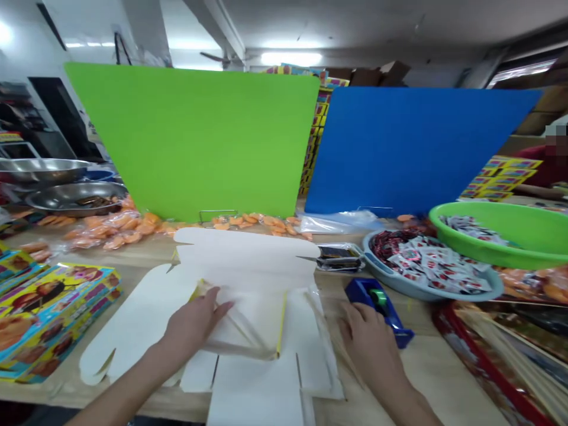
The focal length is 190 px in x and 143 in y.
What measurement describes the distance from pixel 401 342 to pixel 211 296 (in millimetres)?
358

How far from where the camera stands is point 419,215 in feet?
2.938

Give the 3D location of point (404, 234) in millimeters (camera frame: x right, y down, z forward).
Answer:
(391, 96, 661)

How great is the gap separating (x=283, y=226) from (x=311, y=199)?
0.710 ft

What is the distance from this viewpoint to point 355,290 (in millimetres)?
468

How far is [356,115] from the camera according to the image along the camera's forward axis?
2.101 feet

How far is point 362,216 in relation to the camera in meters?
0.897

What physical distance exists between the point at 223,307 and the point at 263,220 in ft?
1.461

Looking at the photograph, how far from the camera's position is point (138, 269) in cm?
50.6

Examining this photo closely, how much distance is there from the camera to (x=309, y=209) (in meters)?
0.865

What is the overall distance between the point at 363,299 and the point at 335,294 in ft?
0.244

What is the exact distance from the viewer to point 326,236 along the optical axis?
741 mm

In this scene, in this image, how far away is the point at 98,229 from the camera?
545 millimetres

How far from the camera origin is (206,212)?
72.9 cm

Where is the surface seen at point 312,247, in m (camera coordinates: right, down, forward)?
(0.047, 0.080, 0.329)

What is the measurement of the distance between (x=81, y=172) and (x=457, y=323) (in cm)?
149.7

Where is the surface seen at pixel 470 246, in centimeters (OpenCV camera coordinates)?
(47.2, 11.5, 53.2)

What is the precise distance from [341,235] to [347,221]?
9.8cm
